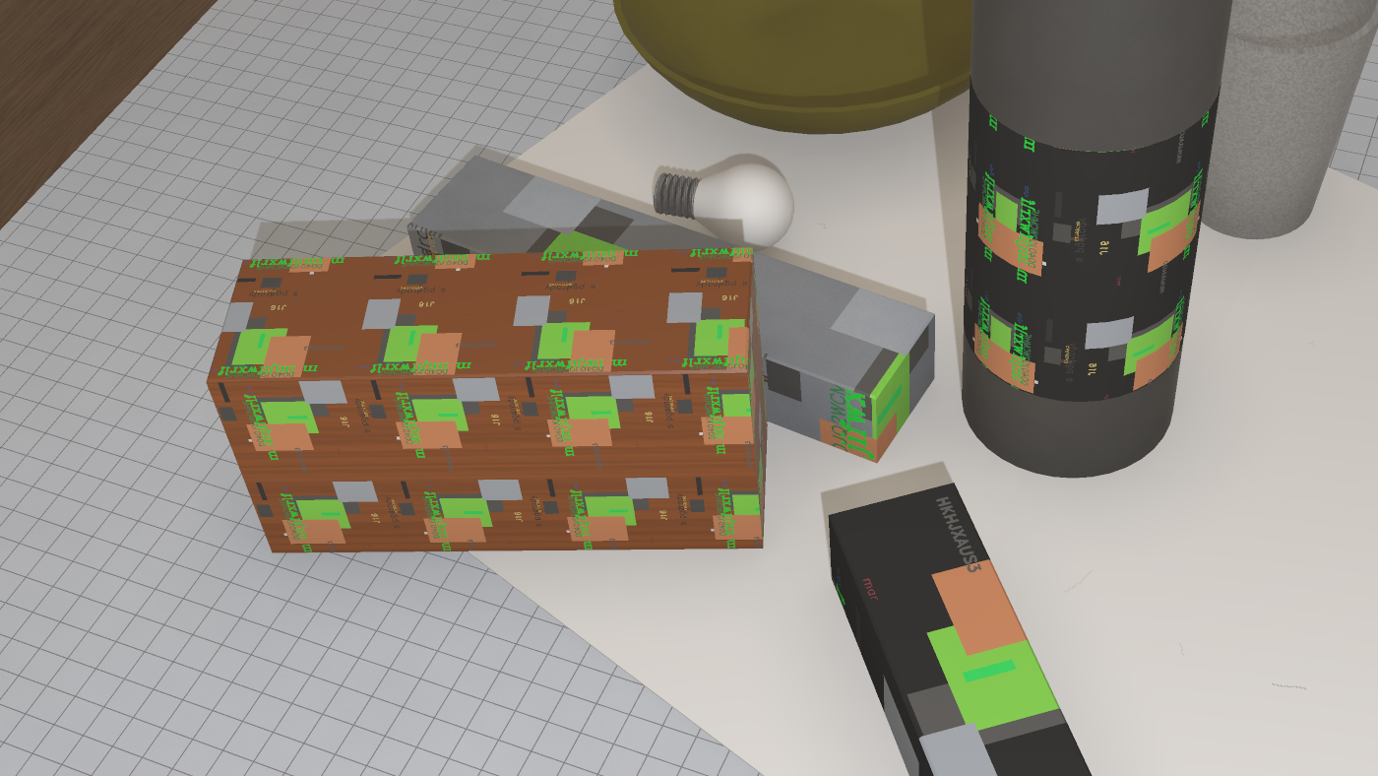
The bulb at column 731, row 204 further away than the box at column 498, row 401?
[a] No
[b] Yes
b
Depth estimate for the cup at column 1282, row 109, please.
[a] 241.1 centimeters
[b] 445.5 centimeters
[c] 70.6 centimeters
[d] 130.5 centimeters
c
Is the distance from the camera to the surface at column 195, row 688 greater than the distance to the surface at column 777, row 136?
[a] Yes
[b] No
b
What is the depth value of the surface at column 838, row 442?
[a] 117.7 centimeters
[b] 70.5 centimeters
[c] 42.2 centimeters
b
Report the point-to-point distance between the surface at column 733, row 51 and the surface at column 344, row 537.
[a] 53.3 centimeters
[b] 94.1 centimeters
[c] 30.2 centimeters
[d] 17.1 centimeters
c
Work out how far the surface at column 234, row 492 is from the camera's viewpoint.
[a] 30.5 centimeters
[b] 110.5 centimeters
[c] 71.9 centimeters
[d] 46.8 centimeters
c
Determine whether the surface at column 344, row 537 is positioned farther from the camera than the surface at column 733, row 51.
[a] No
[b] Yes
a
